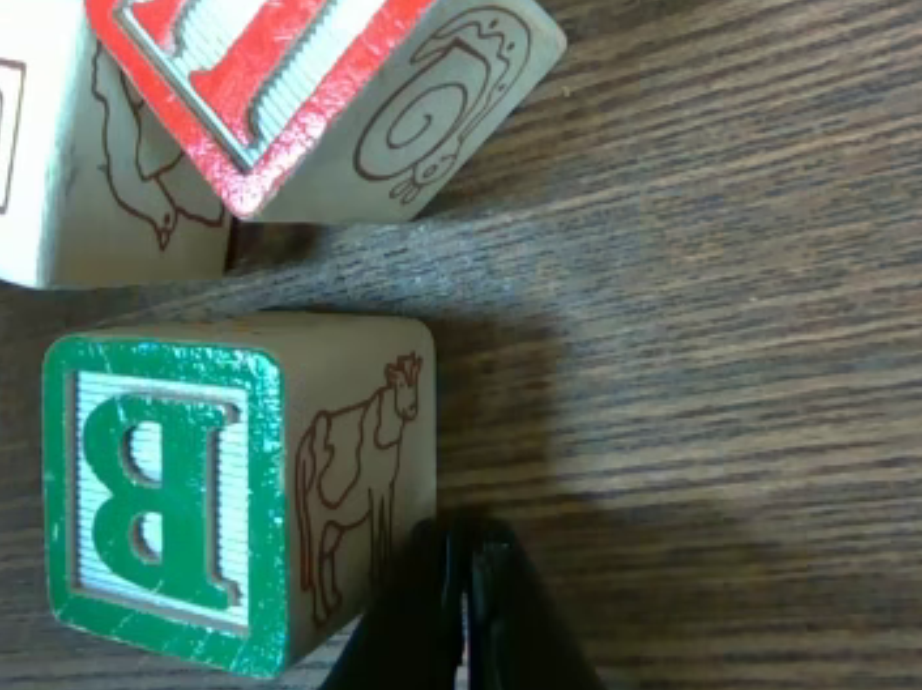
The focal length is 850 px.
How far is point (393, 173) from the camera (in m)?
0.086
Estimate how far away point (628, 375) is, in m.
0.091
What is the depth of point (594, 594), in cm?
9.3
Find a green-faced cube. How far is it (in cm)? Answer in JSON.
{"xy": [238, 432], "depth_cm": 7.5}
